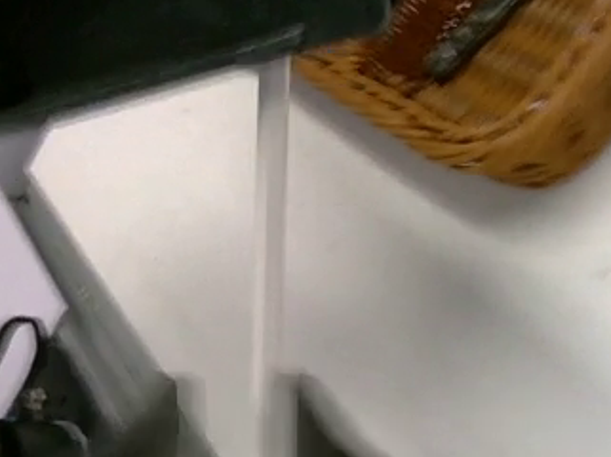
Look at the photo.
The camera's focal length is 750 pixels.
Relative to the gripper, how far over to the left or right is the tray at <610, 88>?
Right 13.2 cm
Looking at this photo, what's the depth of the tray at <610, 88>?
27.5 cm
